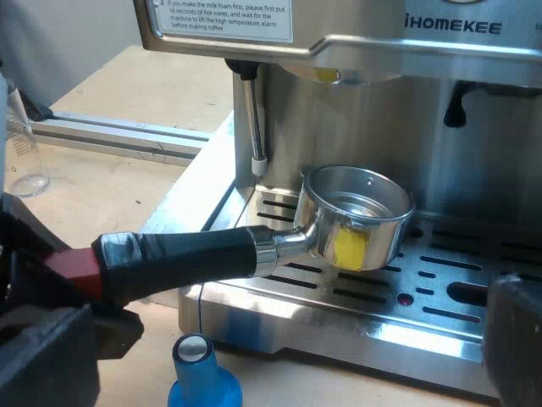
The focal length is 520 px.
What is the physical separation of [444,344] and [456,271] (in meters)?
0.063

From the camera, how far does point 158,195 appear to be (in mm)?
543

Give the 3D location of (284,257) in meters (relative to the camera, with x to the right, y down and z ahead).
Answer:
(0.003, 0.023, 0.265)

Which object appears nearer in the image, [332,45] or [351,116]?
[332,45]

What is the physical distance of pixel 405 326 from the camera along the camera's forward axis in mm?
341

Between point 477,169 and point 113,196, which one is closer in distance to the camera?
point 477,169

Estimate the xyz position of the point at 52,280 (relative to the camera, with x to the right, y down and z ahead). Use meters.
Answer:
(-0.090, 0.027, 0.208)

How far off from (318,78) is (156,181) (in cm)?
33.1

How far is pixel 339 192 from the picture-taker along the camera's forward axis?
0.304 metres

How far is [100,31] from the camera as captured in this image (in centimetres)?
141.2

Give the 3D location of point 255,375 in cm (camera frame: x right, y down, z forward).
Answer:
(-1.7, 11.8, 37.7)

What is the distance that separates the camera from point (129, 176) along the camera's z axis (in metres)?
0.571

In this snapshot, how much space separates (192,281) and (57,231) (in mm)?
313

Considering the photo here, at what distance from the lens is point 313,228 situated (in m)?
0.271

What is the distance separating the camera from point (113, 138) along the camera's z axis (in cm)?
59.0

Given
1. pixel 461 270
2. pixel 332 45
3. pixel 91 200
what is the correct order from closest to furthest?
pixel 332 45, pixel 461 270, pixel 91 200

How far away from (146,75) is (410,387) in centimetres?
58.2

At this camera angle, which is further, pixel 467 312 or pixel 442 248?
pixel 442 248

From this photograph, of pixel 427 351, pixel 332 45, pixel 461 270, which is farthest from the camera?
pixel 461 270

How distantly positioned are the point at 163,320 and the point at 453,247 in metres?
0.234

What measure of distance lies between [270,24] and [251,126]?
171mm

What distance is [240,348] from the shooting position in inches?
15.55

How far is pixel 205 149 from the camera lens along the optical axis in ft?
1.682
